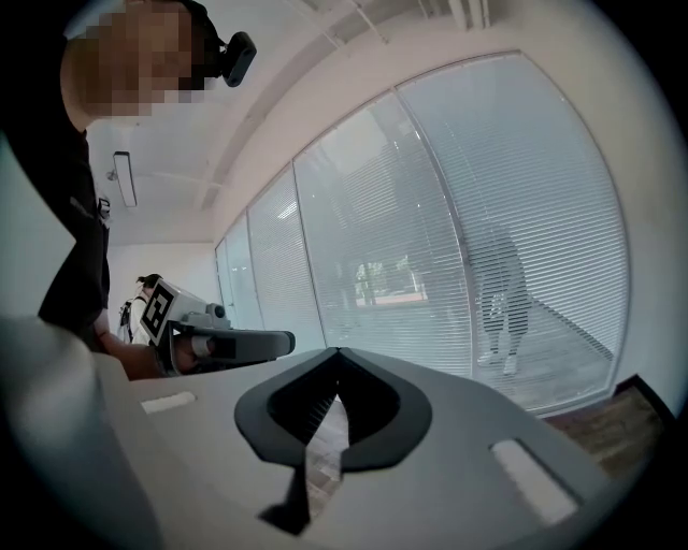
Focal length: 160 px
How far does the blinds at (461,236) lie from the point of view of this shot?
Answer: In this image, the depth of the blinds at (461,236) is roughly 69.3 cm.
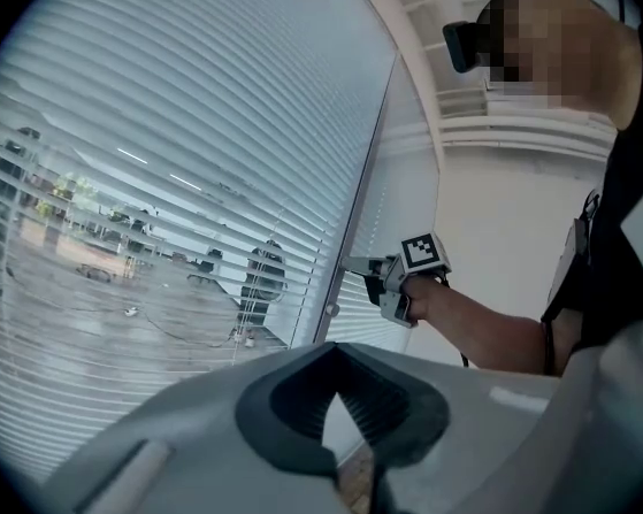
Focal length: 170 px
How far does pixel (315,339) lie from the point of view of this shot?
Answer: In this image, the depth of pixel (315,339) is roughly 37.4 cm.
